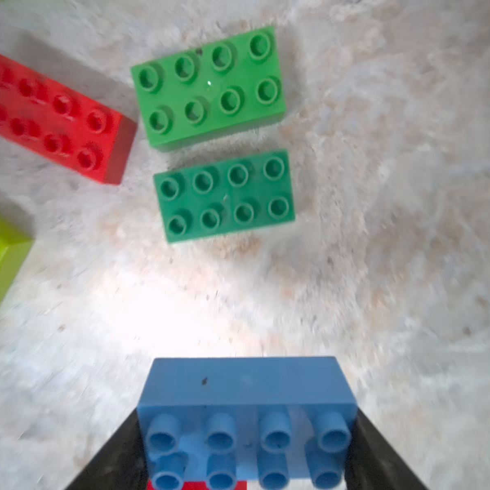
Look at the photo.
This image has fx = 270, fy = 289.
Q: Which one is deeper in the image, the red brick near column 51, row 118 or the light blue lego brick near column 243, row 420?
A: red brick
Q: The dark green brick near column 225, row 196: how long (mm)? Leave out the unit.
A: 68
